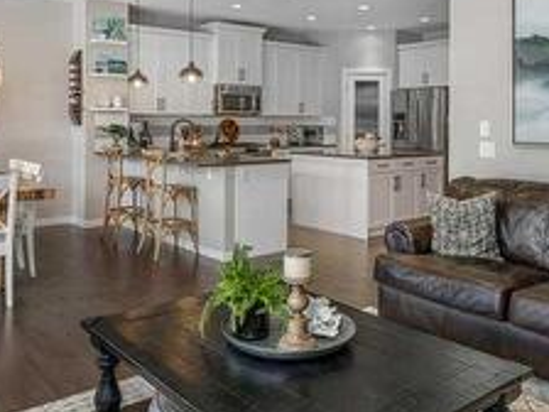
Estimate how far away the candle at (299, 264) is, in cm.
194.7
